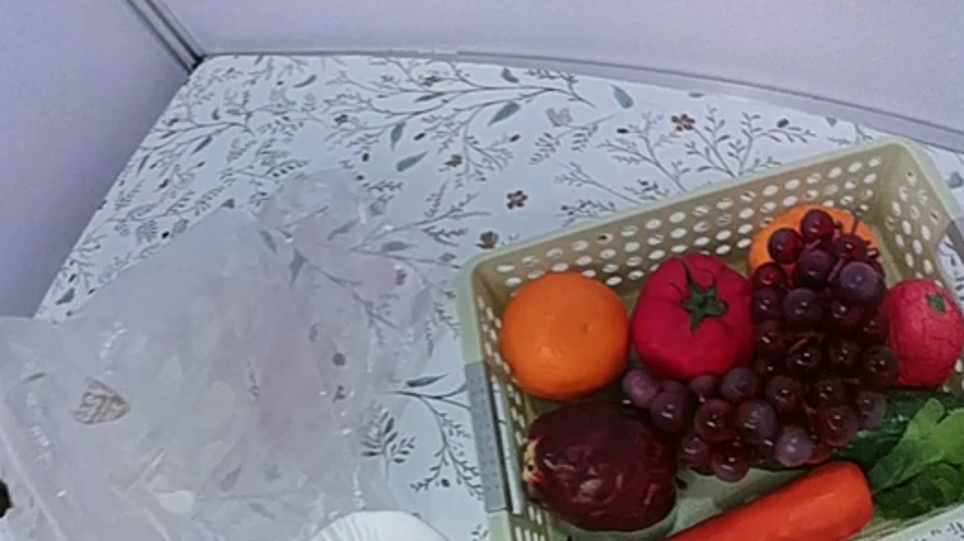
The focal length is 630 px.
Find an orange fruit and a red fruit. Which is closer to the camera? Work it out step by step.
Orange fruit: pixel (564, 325), depth ≈ 33.1 cm
Red fruit: pixel (927, 325), depth ≈ 25.5 cm
Comparison: 25.5 < 33.1
Closer to the camera: red fruit
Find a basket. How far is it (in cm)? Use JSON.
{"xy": [887, 180], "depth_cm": 31.0}
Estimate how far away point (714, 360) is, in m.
0.298
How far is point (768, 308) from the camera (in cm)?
28.6
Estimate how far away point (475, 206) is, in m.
0.480
